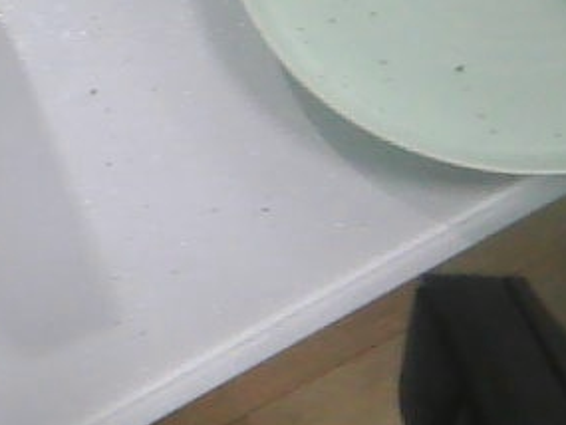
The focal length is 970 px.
1. How far is the spot at pixel (x=62, y=132) from where the picture was taken?
30.5 centimeters
2. is the spot at pixel (x=34, y=412) closer than 40 centimeters to the camera
Yes
3. Distance of the spot at pixel (x=22, y=42) from the lens?
31.2 centimeters
4. Does the camera see the spot at pixel (x=312, y=370) at a greater distance than the spot at pixel (x=38, y=368)?
Yes
5. What's the distance from my viewpoint to the spot at pixel (x=38, y=292)?
29.5 centimeters
6. Tell me the distance from the viewpoint to the spot at pixel (x=531, y=259).
105.6 centimeters
7. Let me check the distance from the spot at pixel (x=38, y=368) to the spot at pixel (x=312, y=370).
76.1 centimeters
8. What distance separates the spot at pixel (x=22, y=42) from the spot at pixel (x=62, y=132)?
3.5 centimeters
